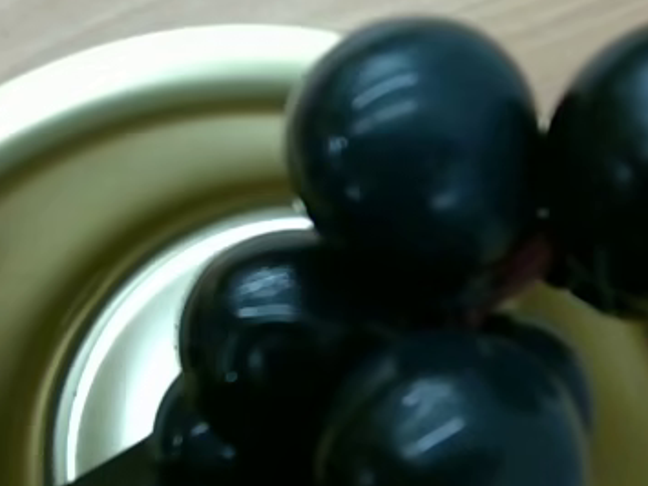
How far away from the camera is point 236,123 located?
0.121m

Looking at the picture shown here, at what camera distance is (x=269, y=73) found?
11.3 cm

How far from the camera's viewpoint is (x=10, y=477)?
17.0 cm

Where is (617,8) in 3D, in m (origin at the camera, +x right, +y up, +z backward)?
(0.077, 0.062, -0.176)

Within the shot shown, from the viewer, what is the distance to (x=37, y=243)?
5.70 inches

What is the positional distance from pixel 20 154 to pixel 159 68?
0.086ft

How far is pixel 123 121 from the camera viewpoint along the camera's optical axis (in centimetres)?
11.9

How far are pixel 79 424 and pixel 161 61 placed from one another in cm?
10.1

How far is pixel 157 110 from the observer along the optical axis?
11.8 centimetres

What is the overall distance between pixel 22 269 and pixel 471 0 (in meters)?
0.124

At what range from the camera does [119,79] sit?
11.5 cm

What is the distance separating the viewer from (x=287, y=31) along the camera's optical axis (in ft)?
0.370

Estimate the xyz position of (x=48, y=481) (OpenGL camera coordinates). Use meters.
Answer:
(-0.063, -0.056, -0.175)

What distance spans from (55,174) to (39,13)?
86mm

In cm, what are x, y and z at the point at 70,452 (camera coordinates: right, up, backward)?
(-5.9, -4.9, -17.7)

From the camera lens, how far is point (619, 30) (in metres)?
0.176

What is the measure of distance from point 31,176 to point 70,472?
0.083 m
